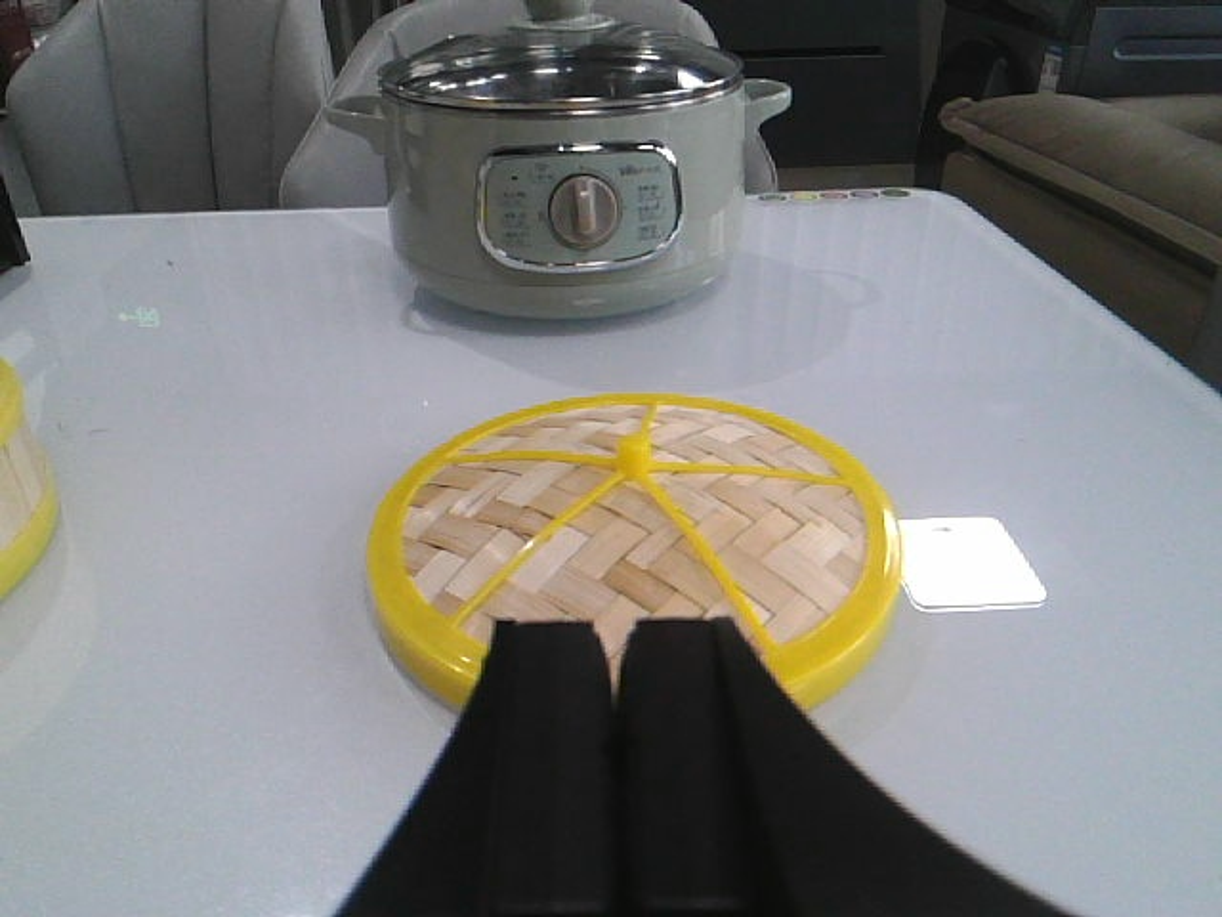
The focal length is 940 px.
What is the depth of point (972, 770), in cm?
30.5
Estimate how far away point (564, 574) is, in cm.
34.6
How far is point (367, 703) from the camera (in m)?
0.334
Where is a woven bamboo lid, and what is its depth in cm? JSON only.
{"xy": [608, 511], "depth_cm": 36.8}
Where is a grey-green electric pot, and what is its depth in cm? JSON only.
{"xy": [562, 151], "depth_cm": 53.4}
